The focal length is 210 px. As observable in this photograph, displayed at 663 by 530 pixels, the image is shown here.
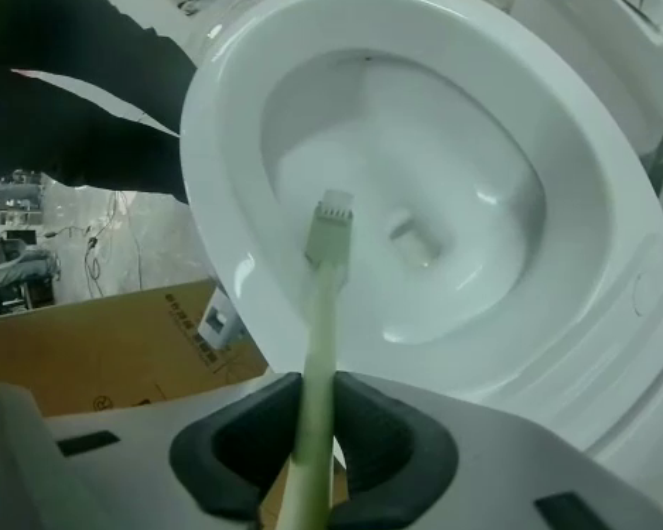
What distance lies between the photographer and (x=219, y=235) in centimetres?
15.8

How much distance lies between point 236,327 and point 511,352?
26.8cm

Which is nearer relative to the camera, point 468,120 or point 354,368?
point 354,368

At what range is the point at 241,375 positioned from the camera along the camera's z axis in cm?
49.8

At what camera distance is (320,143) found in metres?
0.30

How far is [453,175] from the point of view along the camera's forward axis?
0.918 ft

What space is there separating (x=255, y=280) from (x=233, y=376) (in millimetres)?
470

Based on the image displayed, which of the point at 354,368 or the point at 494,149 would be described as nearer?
the point at 354,368

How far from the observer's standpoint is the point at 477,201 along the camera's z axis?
0.875 feet

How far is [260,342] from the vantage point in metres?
0.15

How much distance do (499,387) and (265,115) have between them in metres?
0.36

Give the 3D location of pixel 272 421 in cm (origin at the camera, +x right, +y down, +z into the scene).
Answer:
(-2.4, 6.4, 7.3)

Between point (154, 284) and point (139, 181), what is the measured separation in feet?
2.35

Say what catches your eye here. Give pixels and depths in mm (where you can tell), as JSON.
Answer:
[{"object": "toilet brush", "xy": [317, 363], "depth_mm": 112}, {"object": "drain hollow", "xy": [416, 242], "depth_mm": 394}, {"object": "cardboard box", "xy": [99, 335]}]

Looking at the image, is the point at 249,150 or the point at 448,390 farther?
the point at 249,150

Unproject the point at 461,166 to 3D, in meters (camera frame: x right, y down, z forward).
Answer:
(0.183, -0.139, 0.260)

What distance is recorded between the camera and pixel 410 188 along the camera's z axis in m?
0.34

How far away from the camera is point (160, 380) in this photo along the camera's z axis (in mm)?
339
